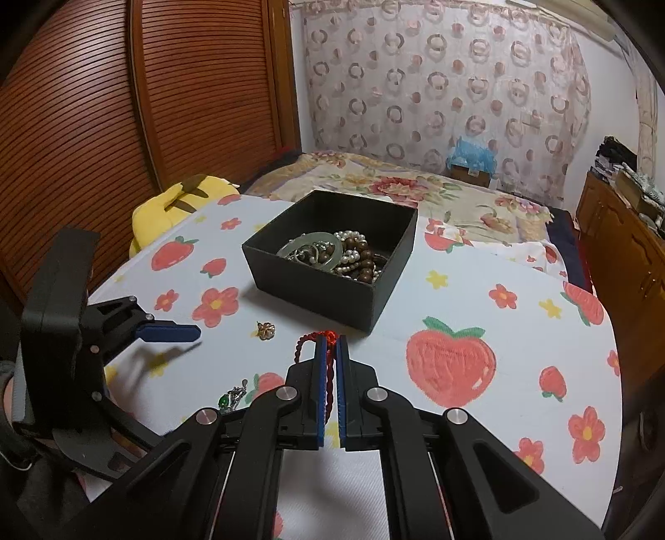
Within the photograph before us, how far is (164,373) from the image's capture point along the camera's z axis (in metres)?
0.19

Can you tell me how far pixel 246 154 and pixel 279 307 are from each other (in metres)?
1.10

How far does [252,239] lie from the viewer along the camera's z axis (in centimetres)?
23.1

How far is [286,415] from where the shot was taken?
0.07 m

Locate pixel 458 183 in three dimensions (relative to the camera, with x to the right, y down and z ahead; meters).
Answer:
(0.636, -0.485, 1.101)

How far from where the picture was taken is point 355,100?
1705mm

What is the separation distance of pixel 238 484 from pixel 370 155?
2.27 m

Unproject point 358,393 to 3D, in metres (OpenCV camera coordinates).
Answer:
(0.009, 0.039, 0.082)

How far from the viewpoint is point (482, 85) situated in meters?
1.17

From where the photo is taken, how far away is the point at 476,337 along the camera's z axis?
19.6cm

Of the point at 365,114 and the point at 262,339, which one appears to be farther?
the point at 365,114

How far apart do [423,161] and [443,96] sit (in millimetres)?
583

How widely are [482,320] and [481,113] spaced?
193.0cm

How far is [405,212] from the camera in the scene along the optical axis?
255mm

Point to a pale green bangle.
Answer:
[312,249]

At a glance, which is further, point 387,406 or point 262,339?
point 262,339

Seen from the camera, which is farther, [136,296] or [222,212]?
[222,212]

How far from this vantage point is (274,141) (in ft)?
3.94
